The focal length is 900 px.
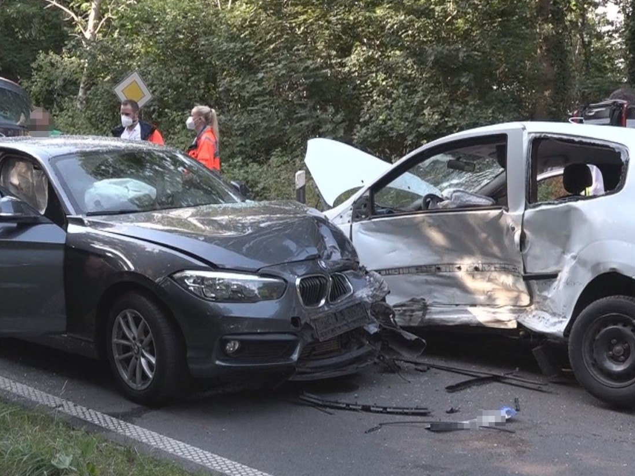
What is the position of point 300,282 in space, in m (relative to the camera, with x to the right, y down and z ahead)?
(-0.10, 0.27, 5.37)

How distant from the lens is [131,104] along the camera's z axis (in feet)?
35.0

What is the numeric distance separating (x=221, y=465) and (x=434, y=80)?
534 inches

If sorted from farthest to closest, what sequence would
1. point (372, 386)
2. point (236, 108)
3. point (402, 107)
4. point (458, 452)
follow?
point (236, 108) > point (402, 107) > point (372, 386) > point (458, 452)

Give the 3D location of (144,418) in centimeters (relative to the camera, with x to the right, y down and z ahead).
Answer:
(-103, 107, 530)

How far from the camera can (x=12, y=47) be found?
29.9 meters

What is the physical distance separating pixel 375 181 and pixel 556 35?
11668mm

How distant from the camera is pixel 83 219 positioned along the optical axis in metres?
5.82

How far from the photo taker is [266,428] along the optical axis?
5.21 metres

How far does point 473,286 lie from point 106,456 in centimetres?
316

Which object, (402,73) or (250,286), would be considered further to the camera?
(402,73)

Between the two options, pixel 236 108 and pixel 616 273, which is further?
pixel 236 108

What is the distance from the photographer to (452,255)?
6634mm

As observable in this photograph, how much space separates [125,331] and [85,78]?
17.9 meters

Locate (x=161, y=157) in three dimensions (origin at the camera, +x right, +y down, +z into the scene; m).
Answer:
(-1.21, -0.63, 6.92)

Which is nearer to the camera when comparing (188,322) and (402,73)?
(188,322)

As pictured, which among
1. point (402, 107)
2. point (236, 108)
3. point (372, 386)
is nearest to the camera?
point (372, 386)

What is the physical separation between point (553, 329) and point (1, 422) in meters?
3.43

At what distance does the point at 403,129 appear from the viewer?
1665 cm

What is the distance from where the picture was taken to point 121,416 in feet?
17.5

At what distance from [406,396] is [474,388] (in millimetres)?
531

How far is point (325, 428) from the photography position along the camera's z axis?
5193 millimetres

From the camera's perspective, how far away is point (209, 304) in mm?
5165
